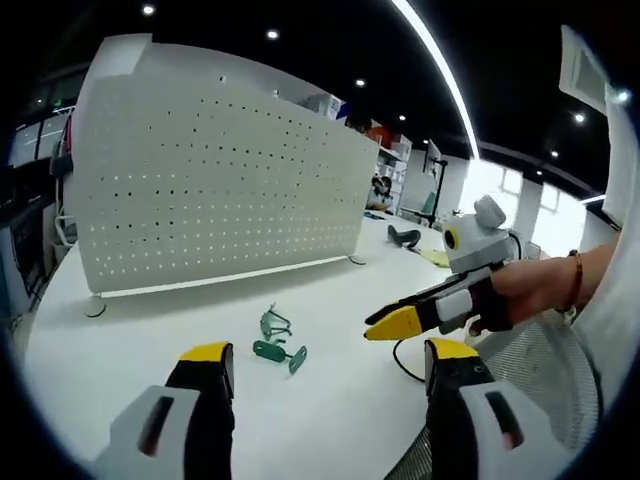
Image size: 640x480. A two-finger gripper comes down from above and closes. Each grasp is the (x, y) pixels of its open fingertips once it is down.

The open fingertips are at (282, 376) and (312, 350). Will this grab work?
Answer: Yes

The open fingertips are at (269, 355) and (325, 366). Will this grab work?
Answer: No

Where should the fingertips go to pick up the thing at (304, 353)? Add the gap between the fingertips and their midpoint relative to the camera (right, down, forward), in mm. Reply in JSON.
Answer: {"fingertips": [[276, 375], [315, 349]], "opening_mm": 74, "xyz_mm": [-37, 153, 246]}

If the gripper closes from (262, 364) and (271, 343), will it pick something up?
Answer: Yes

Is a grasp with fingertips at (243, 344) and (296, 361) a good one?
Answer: No

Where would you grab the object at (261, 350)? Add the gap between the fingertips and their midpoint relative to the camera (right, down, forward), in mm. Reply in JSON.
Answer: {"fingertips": [[263, 365], [274, 344]], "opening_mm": 43, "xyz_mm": [-75, 145, 247]}

